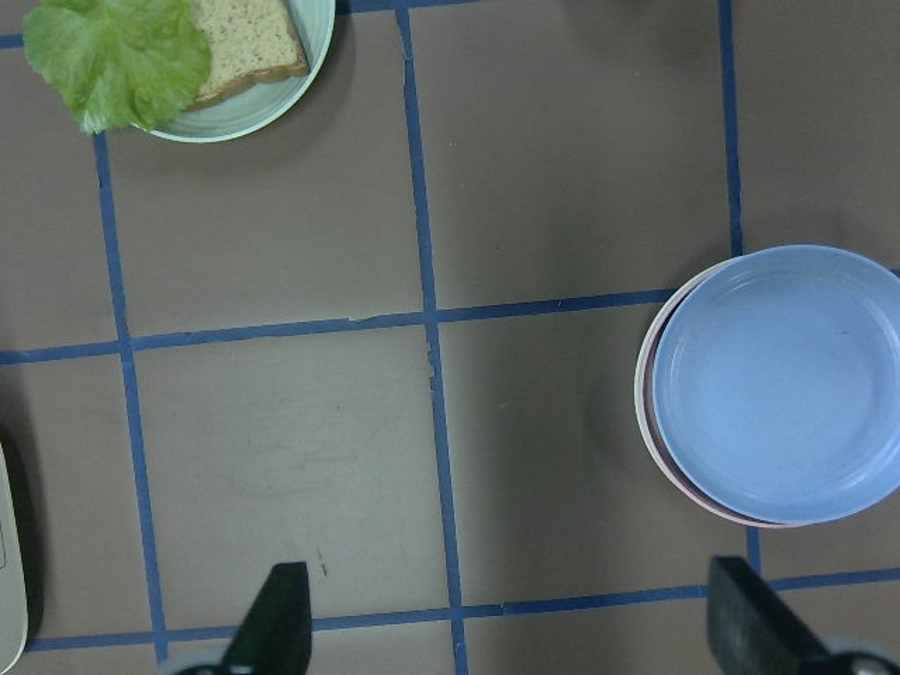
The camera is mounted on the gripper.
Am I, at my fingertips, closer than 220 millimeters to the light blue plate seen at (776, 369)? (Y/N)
N
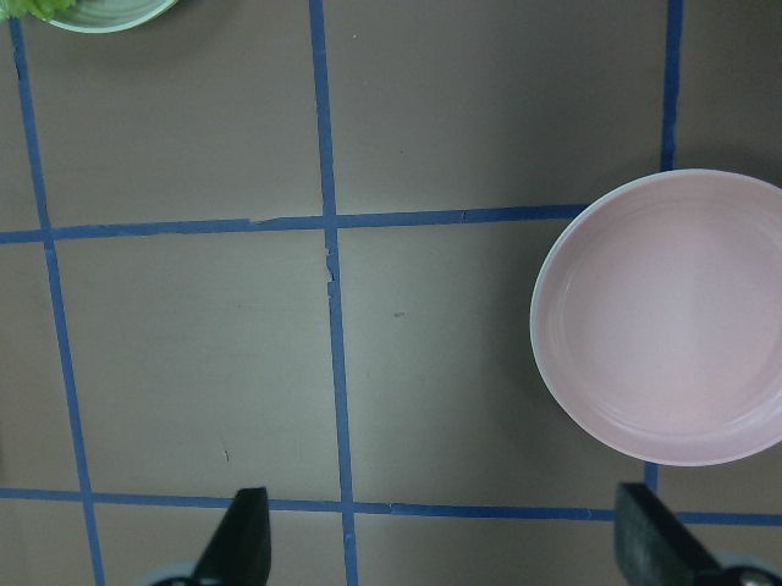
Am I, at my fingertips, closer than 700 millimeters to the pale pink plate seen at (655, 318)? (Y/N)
Y
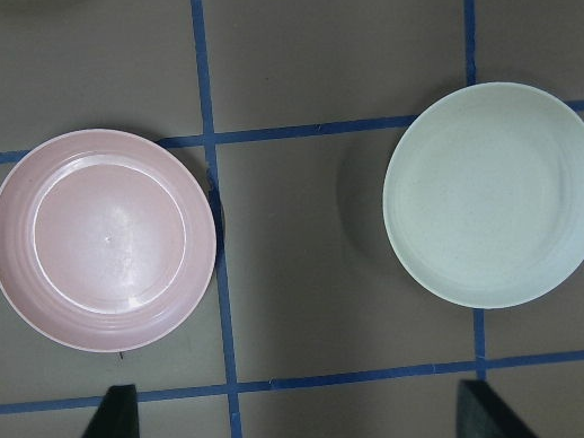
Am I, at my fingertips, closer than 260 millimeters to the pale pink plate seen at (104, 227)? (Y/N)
N
